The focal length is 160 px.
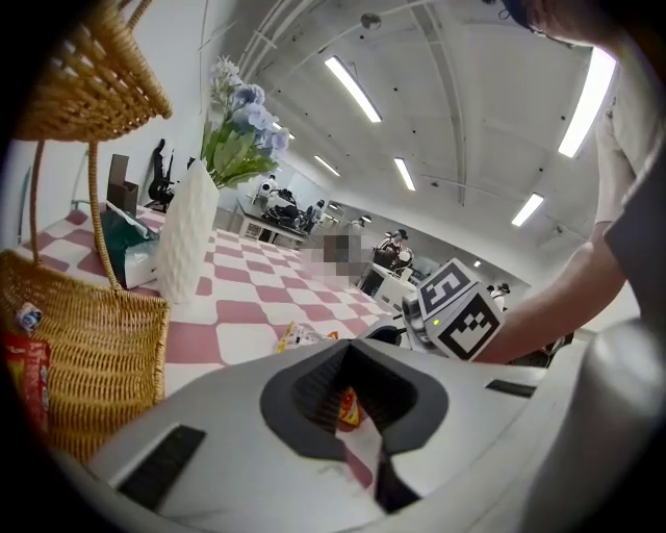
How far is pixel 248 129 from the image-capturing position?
149mm

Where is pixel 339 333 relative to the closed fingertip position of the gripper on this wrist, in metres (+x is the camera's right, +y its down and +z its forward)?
(-0.015, 0.103, 0.218)

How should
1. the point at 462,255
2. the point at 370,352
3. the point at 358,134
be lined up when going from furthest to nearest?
the point at 462,255
the point at 358,134
the point at 370,352

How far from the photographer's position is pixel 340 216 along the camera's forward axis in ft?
18.041

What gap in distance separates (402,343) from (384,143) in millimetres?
4522

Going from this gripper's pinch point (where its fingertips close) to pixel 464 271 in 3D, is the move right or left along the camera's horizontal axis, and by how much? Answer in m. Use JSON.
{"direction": "right", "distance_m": 0.107}

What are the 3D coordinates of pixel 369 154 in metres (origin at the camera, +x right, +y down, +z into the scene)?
(0.799, -3.238, 4.165)

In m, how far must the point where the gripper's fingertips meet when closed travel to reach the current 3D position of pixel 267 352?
0.162

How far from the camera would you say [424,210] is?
13.736 feet

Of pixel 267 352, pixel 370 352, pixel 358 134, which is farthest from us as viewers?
pixel 358 134

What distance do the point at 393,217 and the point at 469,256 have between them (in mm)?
2560

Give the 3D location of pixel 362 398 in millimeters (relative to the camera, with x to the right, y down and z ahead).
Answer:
(12, 86, 82)

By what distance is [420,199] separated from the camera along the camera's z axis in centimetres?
421.9

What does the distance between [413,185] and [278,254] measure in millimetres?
3888

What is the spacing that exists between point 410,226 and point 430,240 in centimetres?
79.9

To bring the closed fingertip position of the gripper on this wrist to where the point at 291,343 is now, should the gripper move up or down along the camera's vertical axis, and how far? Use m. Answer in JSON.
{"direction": "down", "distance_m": 0.062}

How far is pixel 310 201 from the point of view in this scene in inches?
202.83

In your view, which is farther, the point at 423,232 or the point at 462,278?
the point at 423,232

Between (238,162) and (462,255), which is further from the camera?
(462,255)

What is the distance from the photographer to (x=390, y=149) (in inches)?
136.45

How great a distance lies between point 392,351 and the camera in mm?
85

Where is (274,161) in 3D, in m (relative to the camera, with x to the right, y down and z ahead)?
(-0.104, -0.153, 0.205)

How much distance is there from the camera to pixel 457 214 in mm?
3731

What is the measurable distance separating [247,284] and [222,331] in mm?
154

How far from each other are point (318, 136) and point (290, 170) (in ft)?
4.649

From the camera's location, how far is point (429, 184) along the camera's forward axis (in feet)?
13.330

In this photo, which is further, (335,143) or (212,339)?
(335,143)
